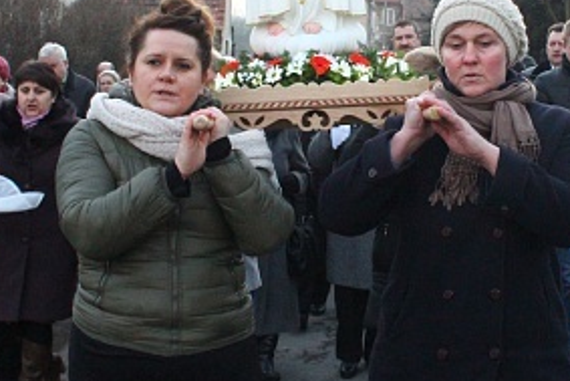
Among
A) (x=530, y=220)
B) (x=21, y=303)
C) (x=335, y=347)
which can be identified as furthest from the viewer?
(x=335, y=347)

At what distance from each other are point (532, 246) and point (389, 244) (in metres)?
0.46

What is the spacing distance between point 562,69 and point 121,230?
438 centimetres

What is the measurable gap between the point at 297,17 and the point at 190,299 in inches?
119

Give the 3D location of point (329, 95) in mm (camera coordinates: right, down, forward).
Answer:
(169, -359, 3799)

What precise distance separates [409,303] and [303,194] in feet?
10.2

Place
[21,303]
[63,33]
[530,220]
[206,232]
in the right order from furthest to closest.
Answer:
[63,33] > [21,303] > [206,232] > [530,220]

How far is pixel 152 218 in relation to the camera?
2.91 meters

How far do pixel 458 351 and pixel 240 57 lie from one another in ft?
6.73

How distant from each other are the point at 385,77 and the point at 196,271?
1.25 m

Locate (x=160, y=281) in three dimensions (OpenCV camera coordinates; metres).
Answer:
(-0.36, 0.26, 3.04)

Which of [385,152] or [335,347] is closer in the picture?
[385,152]

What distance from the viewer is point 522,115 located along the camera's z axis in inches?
105

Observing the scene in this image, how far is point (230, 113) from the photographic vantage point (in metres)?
3.82

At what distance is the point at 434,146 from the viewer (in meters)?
2.76

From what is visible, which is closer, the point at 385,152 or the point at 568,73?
the point at 385,152

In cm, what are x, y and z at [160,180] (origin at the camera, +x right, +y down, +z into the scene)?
(-35, -3, 291)

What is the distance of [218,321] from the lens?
3075mm

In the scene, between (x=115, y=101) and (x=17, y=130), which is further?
(x=17, y=130)

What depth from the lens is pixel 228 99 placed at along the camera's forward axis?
12.5ft

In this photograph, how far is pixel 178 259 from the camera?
10.0 feet

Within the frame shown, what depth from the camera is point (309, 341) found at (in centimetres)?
752

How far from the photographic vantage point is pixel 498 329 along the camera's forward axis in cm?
264
